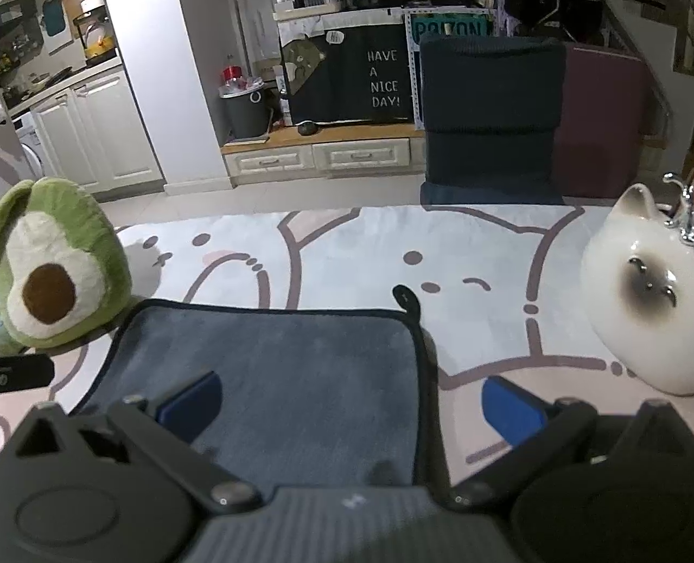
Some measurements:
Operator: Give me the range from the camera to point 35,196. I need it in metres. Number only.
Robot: 0.338
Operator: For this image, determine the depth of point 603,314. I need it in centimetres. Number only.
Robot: 28.0
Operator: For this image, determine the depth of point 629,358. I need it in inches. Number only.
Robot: 10.3
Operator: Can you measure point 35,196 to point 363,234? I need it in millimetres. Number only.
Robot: 377
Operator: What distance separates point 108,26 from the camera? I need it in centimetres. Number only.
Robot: 172.0
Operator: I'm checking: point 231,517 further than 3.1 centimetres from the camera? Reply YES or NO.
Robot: YES
